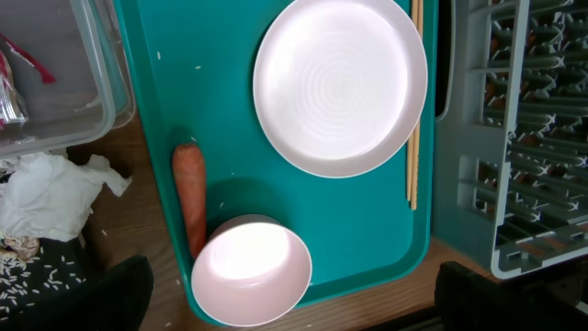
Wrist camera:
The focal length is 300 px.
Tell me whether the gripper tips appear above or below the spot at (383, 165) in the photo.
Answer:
below
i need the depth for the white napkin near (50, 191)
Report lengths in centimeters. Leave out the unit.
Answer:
21.9
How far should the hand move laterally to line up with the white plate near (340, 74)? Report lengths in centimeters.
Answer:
right by 4.7
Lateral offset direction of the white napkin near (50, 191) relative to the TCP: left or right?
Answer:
left
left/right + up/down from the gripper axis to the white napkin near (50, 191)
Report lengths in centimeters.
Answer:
left by 18.1, down by 4.1
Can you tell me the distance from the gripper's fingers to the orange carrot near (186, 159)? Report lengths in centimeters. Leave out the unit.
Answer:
20.3
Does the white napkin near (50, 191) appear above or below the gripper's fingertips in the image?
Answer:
above
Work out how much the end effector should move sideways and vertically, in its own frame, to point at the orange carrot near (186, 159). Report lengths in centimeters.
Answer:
left by 9.7, down by 4.1
